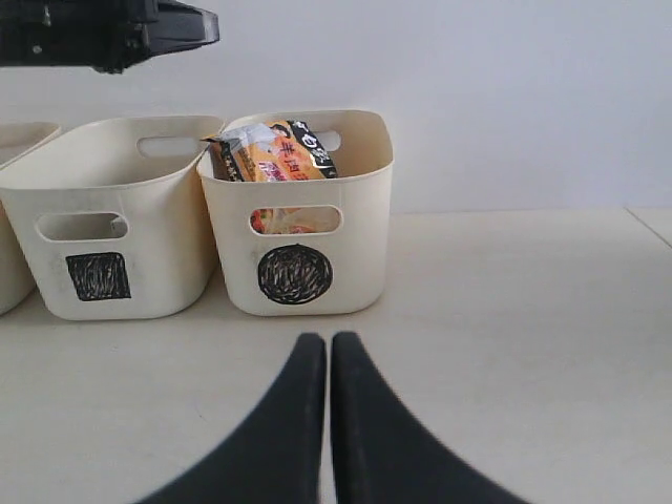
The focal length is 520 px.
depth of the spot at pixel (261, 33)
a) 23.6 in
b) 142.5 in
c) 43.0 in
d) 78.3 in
a
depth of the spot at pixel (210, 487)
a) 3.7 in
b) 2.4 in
b
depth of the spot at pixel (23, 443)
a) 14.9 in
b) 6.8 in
a
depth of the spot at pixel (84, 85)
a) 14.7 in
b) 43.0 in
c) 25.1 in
c
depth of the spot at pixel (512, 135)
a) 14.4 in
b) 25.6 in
b
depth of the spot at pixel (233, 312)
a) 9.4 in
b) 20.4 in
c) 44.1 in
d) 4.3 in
b
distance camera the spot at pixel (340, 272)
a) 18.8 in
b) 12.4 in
a
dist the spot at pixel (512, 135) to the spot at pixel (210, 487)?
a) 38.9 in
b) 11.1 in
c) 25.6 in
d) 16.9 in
c
